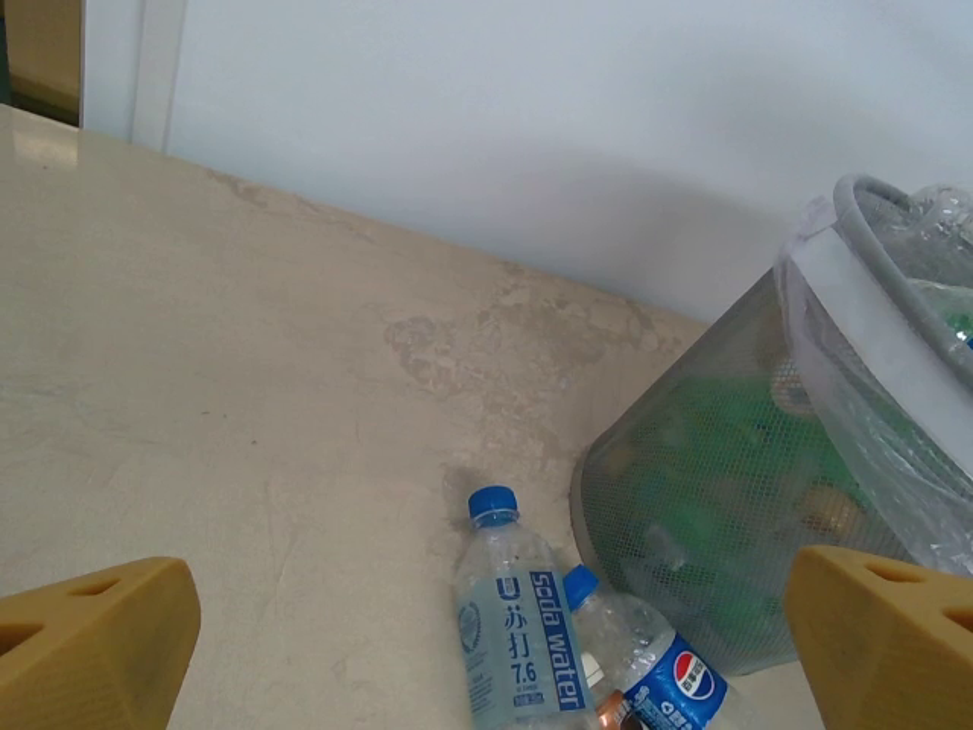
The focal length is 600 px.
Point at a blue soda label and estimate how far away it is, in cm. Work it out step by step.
Pixel: (519, 639)
Edge pixels: (463, 658), (574, 635)
Apparent size = sqrt((574 - 463)**2 + (658 - 635)**2) = 113 px
True size ~ 6.5 cm
Depth = focal length * true size / apparent size = 600 * 6.5 / 113 = 34.5 cm
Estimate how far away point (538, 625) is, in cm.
33.0
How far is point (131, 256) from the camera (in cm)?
41.5
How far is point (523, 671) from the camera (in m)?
0.309
